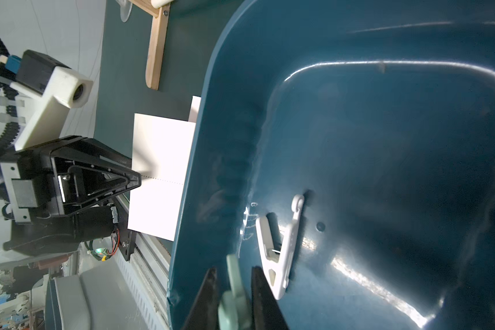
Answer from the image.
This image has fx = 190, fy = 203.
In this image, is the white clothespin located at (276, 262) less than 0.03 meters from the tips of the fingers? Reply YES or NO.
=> NO
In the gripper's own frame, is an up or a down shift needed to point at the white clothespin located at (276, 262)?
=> down
